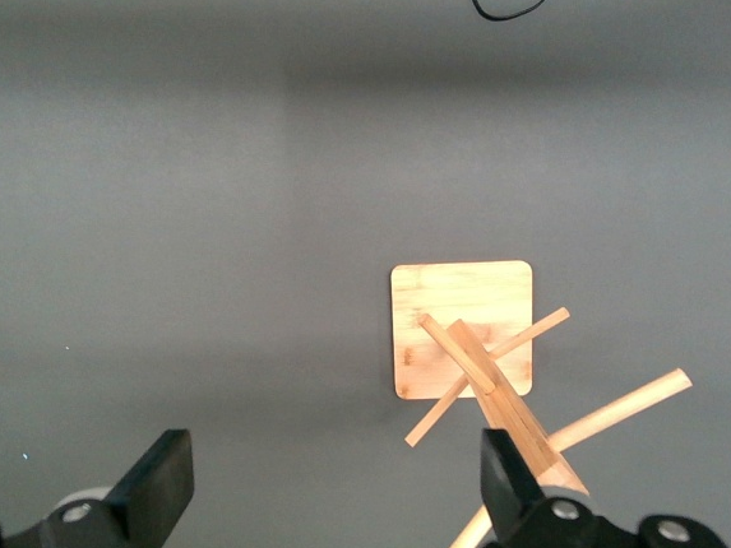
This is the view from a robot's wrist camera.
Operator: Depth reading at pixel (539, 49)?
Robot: about 551 millimetres
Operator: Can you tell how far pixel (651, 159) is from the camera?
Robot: about 560 millimetres
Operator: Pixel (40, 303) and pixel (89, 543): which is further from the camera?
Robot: pixel (40, 303)
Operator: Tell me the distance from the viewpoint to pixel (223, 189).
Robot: about 577 millimetres
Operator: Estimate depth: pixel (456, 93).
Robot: about 558 millimetres
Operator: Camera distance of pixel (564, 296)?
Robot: about 581 millimetres
